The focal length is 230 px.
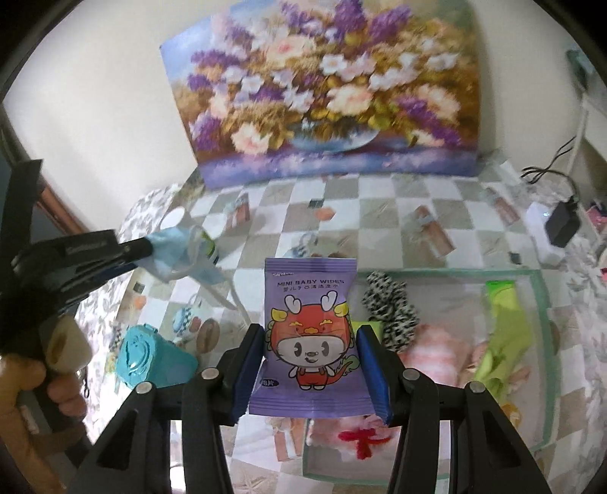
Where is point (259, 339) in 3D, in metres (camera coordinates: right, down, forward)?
(-0.023, 0.035, 0.108)

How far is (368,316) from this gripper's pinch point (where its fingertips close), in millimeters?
156

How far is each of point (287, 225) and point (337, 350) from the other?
0.297 metres

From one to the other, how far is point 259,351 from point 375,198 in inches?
13.24

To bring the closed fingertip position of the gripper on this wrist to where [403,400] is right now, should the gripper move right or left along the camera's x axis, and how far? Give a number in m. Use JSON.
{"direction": "right", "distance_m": 0.032}

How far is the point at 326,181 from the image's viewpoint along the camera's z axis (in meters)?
0.425

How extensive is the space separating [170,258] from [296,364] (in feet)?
0.489

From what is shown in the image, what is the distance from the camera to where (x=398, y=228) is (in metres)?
0.327

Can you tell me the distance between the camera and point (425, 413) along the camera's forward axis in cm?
5.5

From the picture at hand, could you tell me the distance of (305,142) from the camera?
1.303 feet

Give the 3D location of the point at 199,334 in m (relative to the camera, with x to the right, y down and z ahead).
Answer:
(-0.160, 0.098, 0.310)

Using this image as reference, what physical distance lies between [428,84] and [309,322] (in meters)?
0.418

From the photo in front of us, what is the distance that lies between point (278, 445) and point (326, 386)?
184 millimetres

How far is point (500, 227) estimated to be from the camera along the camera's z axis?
0.281 metres

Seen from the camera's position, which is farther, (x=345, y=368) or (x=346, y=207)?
(x=346, y=207)

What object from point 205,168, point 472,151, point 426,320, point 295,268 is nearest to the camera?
point 295,268

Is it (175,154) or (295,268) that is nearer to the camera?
(295,268)

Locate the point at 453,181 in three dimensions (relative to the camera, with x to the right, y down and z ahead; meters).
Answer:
(0.277, -0.165, 0.359)

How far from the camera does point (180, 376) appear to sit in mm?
242

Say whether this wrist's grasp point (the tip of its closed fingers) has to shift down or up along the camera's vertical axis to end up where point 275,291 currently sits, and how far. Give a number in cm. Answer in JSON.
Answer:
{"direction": "up", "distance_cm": 2.4}

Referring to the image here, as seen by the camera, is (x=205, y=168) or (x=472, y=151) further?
(x=205, y=168)

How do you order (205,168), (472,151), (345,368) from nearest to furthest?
(345,368), (472,151), (205,168)

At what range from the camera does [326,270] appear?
0.419 feet

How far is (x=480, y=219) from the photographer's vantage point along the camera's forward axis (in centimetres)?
29.9

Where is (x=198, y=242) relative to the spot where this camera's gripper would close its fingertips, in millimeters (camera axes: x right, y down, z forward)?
(-96, -59, 57)

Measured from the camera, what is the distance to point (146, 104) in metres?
0.387

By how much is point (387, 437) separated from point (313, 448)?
0.082 metres
